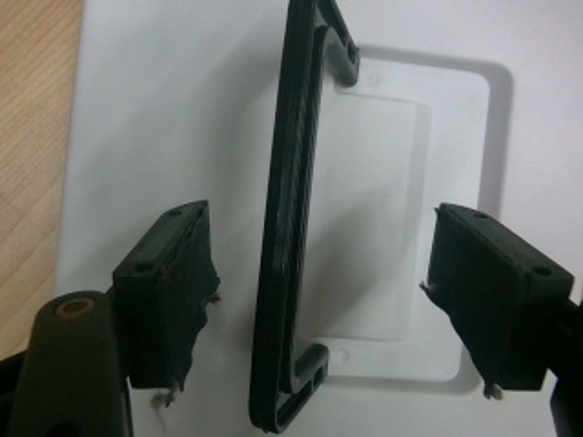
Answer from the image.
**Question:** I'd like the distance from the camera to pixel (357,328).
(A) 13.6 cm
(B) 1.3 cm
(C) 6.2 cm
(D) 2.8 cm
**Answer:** A

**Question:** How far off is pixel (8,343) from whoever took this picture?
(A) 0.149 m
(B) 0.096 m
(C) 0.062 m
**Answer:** A

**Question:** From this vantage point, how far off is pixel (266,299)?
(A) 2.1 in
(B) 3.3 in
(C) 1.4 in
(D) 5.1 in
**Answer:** B

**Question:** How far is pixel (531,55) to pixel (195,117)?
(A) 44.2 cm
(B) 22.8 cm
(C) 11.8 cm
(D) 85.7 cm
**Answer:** C

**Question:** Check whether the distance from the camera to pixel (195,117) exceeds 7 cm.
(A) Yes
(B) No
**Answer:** A

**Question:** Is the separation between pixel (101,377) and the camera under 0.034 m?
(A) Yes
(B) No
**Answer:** B

